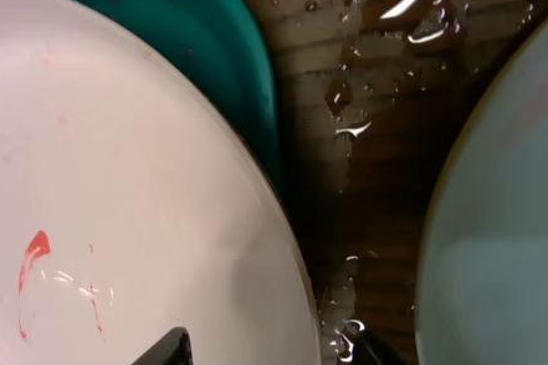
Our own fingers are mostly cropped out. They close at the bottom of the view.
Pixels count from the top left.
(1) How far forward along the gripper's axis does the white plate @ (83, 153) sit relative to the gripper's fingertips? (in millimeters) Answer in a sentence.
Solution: In the pointing direction, the distance still to close between the jaws and the white plate @ (83, 153) is 57 millimeters.
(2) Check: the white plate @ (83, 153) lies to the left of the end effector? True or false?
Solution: True
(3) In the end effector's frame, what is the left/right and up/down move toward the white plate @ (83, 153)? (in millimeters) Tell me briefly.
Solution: Go 62 millimeters left and 31 millimeters up.
